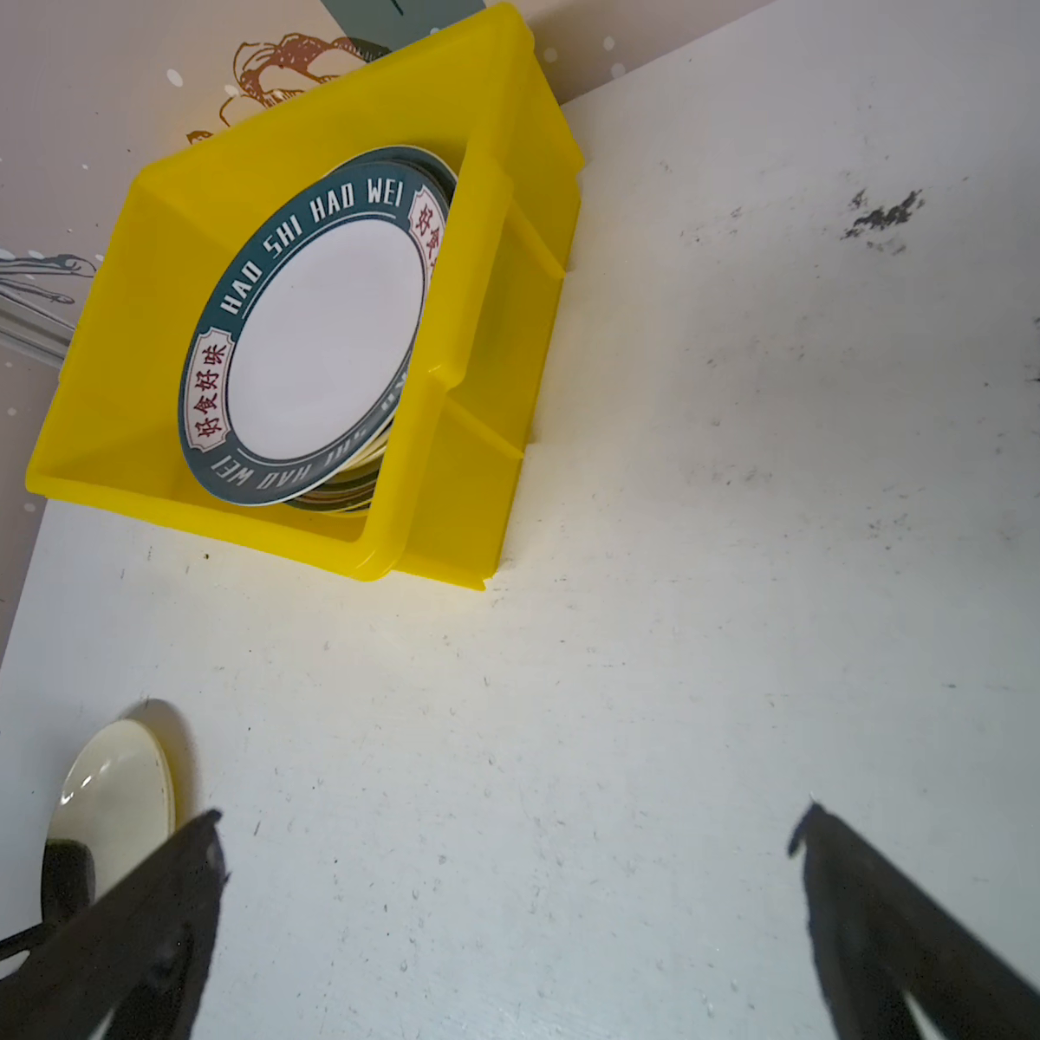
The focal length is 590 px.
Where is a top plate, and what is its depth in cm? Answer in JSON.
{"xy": [301, 352], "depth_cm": 31.1}
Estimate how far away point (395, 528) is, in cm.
22.1
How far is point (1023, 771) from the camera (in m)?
0.181
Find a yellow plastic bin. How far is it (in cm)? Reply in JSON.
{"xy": [457, 95], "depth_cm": 29.5}
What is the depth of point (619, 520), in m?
0.275
